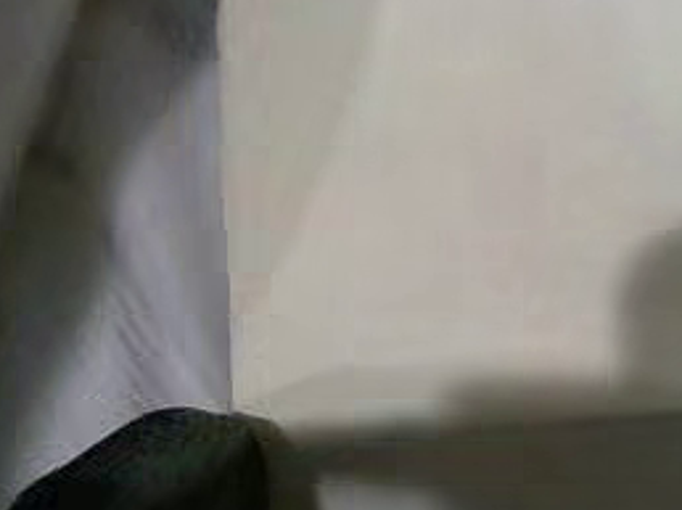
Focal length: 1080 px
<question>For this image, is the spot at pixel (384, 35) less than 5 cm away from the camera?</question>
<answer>nope</answer>
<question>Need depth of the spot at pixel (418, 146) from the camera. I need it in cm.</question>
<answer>Depth: 10.7 cm.</answer>
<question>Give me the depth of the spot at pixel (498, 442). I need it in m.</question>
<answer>Looks like 0.103 m.</answer>
